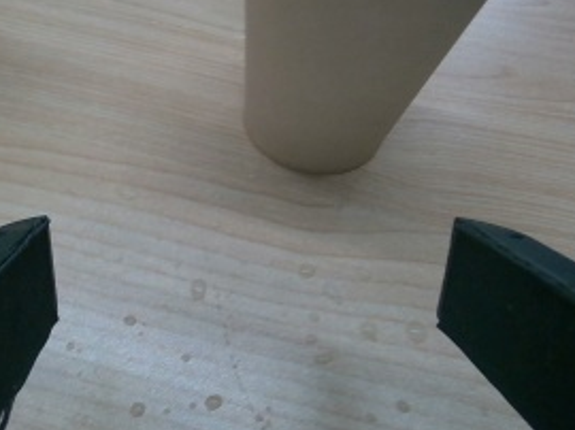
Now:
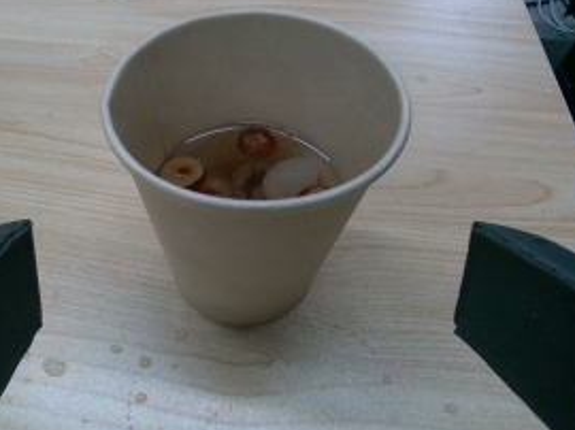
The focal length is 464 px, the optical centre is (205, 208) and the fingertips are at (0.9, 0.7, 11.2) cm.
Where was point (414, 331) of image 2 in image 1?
[478, 194]
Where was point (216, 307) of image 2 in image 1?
[292, 143]
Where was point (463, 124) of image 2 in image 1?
[529, 30]
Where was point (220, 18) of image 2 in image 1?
out of view
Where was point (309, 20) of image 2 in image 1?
out of view
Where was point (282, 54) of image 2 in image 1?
out of view
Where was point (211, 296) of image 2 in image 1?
[292, 125]
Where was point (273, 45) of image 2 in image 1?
out of view
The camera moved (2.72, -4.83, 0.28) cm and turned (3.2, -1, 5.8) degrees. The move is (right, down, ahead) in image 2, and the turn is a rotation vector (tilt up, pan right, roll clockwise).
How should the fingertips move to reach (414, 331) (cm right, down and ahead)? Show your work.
Same point in image 1: (478, 194)
Lens distortion: small
Without the rotation = (478, 194) rotated by (-3.2, 1, -5.8) degrees = (487, 192)
Parallax in y = 192 - 331 = -139 px
Pixels from centre = 192 - 208 = -16 px
Depth = (focal length × move down - pixels from centre × move ahead) / parallax = (464 × (-4.83) - (-16) × 0.28) / (-139) = (-2241.12 - (-4.48)) / (-139) = -2236.64 / (-139) = 16.1 cm
Right of the camera = (x - centre x) × depth / focal length = (414 - 205) × 16.1 / 464 = 7.3 cm
Down from the camera = (y - centre y) × depth / focal length = (331 - 208) × 16.1 / 464 = 4.3 cm
Offset = (right, down, depth) - fingertips = (7.3, 4.3, 16.1) - (0.9, 0.7, 11.2) = (6.4, 3.6, 4.9) cm
If I closed now, would that point be between the fingertips? no
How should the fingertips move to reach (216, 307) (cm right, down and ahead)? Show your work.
Same point in image 1: (292, 143)
Lens distortion: small
Without the rotation = (292, 143) rotated by (-3.2, 1, -5.8) degrees = (294, 160)
Parallax in y = 160 - 307 = -147 px
Pixels from centre = 160 - 208 = -48 px
Depth = (focal length × move down - pixels from centre × move ahead) / parallax = (464 × (-4.83) - (-48) × 0.28) / (-147) = (-2241.12 - (-13.44)) / (-147) = -2227.68 / (-147) = 15.2 cm
Right of the camera = (x - centre x) × depth / focal length = (216 - 205) × 15.2 / 464 = 0.4 cm
Down from the camera = (y - centre y) × depth / focal length = (307 - 208) × 15.2 / 464 = 3.2 cm
Offset = (right, down, depth) - fingertips = (0.4, 3.2, 15.2) - (0.9, 0.7, 11.2) = (-0.5, 2.5, 4.0) cm
If I closed now, would that point be between the fingertips? no
